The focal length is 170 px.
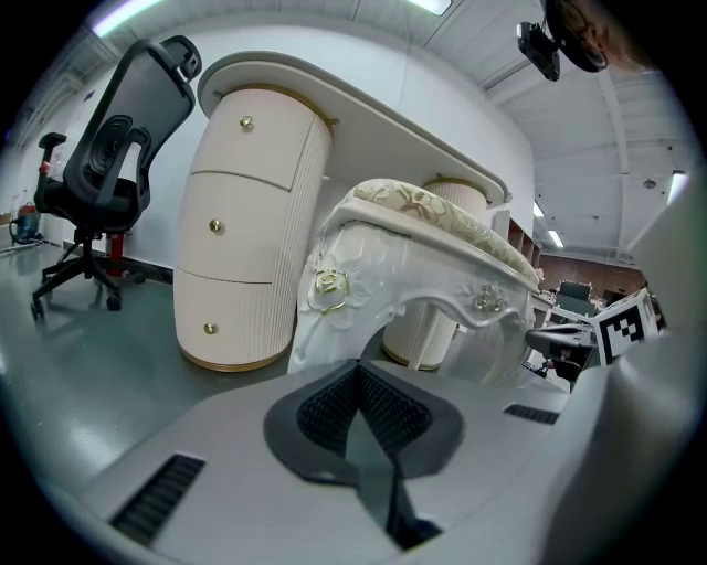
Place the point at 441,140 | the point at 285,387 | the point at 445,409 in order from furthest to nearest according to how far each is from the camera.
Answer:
1. the point at 441,140
2. the point at 285,387
3. the point at 445,409

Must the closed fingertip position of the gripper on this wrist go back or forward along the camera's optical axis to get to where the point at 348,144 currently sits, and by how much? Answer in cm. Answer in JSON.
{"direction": "forward", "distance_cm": 31.1}

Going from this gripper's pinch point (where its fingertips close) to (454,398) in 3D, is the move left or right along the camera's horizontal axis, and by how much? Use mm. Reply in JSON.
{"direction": "right", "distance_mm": 39}

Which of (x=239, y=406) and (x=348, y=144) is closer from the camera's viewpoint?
(x=239, y=406)

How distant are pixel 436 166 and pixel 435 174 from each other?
0.046 metres

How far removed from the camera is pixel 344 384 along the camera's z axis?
89 millimetres

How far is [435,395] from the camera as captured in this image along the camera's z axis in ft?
0.215

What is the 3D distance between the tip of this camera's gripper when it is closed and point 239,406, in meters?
0.081

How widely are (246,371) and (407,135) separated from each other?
766 mm

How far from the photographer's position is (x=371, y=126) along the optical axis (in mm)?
333

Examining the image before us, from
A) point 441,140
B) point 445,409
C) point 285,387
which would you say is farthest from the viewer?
point 441,140

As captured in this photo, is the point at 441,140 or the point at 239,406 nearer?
the point at 239,406

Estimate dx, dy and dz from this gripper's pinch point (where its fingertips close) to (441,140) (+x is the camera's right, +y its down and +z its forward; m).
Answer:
(0.207, -0.400, 0.202)

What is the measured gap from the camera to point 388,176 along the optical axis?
0.541 meters

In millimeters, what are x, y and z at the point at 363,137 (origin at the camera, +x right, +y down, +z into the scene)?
(28, -399, 379)

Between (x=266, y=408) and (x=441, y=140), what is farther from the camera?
(x=441, y=140)

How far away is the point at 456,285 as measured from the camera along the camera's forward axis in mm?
126

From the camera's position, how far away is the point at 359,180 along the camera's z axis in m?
0.621

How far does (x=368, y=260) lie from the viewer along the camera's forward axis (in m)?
0.115

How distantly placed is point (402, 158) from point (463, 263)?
469 millimetres

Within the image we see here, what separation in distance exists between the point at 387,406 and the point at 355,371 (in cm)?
2.9

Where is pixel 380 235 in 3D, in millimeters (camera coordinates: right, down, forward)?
(19, -33, 117)

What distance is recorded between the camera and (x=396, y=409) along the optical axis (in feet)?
0.232

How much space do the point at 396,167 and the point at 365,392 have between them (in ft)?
1.981

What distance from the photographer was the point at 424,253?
0.397ft

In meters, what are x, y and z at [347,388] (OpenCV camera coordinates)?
(-0.004, 0.067, 0.092)

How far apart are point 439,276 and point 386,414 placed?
0.340ft
